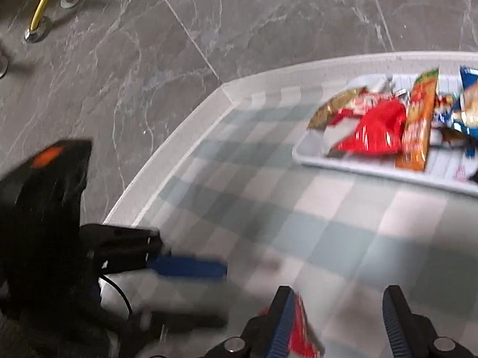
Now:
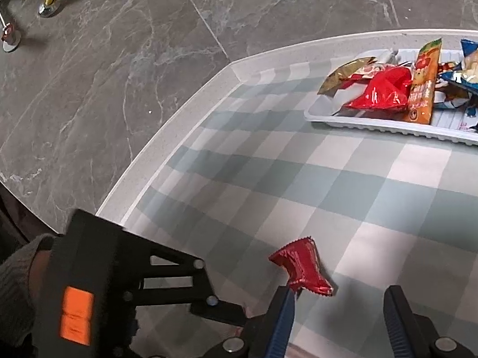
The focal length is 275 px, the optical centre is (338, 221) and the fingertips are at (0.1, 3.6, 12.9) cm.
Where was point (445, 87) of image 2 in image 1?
[442, 128]
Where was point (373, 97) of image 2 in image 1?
[363, 139]
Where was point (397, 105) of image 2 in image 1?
[389, 149]
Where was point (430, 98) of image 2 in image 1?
[425, 140]
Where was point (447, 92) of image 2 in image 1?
[444, 132]
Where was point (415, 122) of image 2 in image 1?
[409, 169]
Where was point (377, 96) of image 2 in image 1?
[368, 138]
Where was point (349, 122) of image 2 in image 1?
[338, 165]
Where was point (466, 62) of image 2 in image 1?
[465, 98]
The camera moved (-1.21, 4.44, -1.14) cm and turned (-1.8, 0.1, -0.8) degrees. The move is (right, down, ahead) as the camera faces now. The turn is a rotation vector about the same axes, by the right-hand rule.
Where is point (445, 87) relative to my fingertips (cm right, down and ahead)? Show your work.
Same point in image 1: (442, 128)
Lens distortion: too large to triangulate
Depth ≈ 25.6 cm
Right of the camera ≈ 11.7 cm
Down from the camera ≈ -14.6 cm
From the fingertips = (right, down, depth) - fingertips = (11.7, -14.6, 25.6) - (0.1, 3.6, 12.9) = (11.6, -18.2, 12.7) cm
Would closing now pinch that exact spot? no
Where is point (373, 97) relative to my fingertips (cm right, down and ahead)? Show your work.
Same point in image 1: (363, 139)
Lens distortion: too large to triangulate
Depth ≈ 27.6 cm
Right of the camera ≈ 3.8 cm
Down from the camera ≈ -13.4 cm
From the fingertips = (right, down, depth) - fingertips = (3.8, -13.4, 27.6) - (0.1, 3.6, 12.9) = (3.7, -17.0, 14.7) cm
Would closing now pinch that exact spot? no
